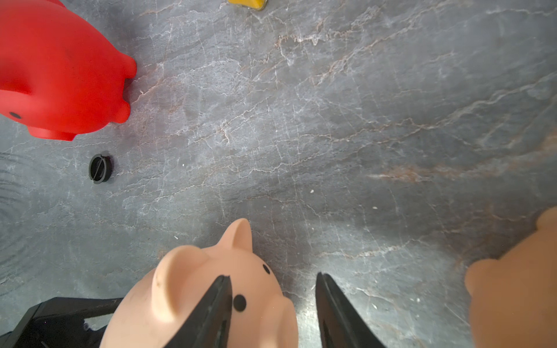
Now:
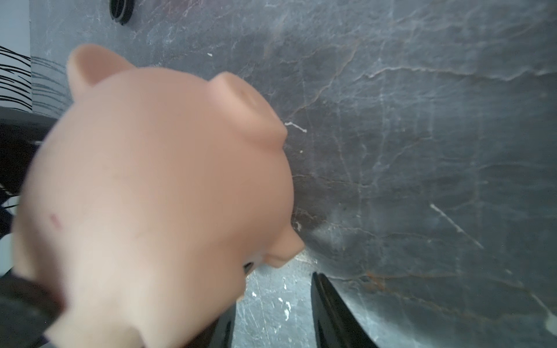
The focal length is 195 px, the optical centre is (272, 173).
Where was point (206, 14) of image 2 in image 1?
[174, 208]
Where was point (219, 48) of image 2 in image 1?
[183, 236]
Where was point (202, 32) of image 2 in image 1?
[170, 219]
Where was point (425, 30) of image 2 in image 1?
[303, 276]
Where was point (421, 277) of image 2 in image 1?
out of view
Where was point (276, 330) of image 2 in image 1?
out of view
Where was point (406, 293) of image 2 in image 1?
out of view
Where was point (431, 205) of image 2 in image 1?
out of view
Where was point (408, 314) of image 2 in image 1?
out of view
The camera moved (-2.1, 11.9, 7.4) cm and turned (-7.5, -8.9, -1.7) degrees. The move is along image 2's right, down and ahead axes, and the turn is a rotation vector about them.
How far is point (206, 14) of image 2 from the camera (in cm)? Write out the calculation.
Match in image 1: (174, 208)
Lens distortion: small, but non-square pixels can throw off triangulation
Depth by eye ≈ 15.1 cm
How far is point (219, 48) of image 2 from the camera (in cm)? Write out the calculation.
Match in image 1: (183, 236)
Lens distortion: small, but non-square pixels can throw off triangulation
Depth by eye ≈ 14.7 cm
